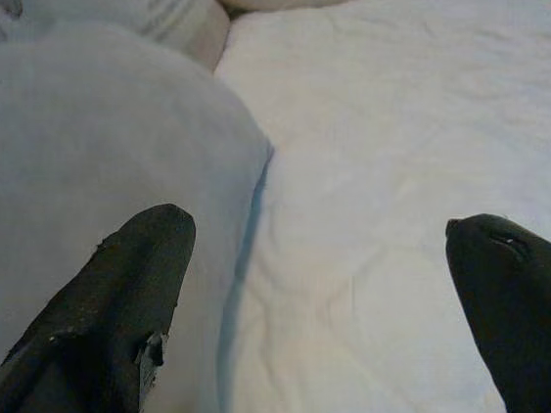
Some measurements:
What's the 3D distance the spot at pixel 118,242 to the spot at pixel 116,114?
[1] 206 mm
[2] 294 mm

1

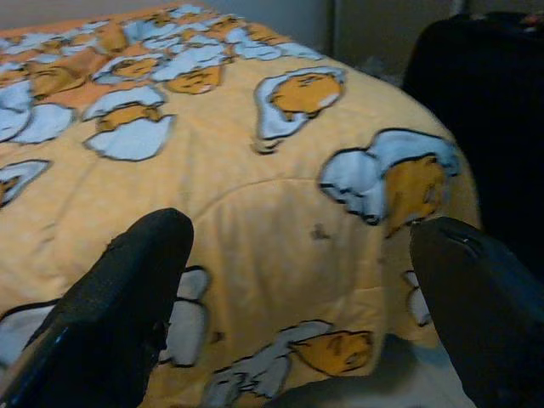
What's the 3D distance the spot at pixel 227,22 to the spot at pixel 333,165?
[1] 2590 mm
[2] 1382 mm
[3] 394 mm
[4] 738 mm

4

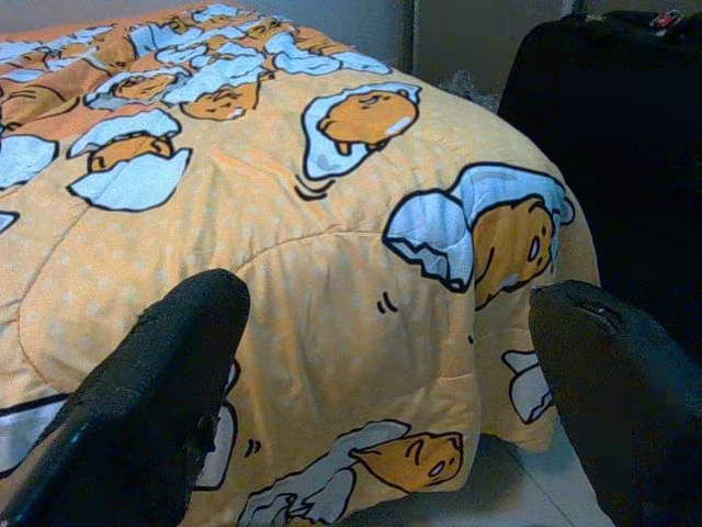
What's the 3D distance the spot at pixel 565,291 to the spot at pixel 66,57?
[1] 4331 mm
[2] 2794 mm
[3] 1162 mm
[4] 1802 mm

3

